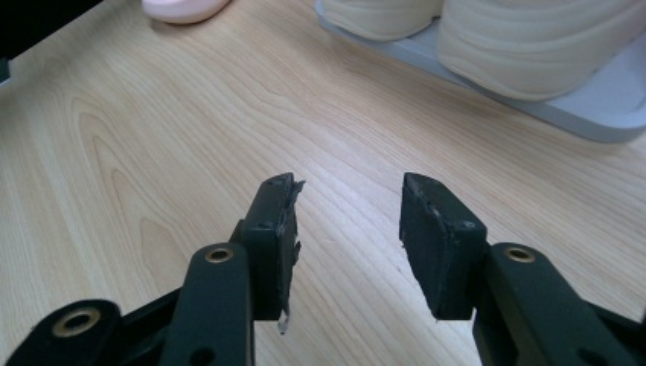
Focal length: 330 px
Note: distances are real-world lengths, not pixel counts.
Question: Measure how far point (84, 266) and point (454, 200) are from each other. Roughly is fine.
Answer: Just about 23 cm.

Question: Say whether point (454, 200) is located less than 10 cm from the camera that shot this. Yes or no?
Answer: yes

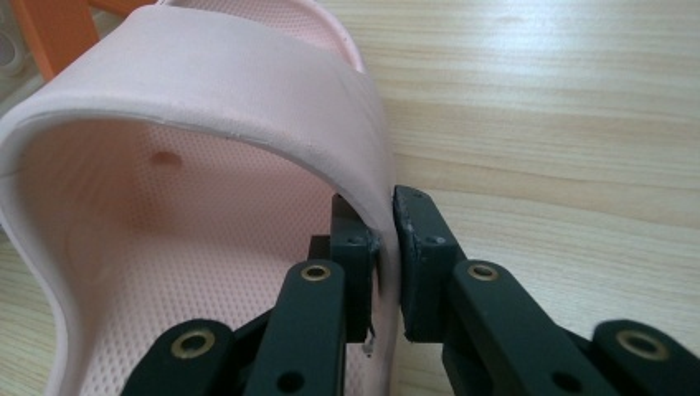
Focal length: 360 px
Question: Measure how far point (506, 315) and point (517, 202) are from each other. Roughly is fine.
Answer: Just about 10 cm.

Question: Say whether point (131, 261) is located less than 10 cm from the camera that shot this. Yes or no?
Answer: no

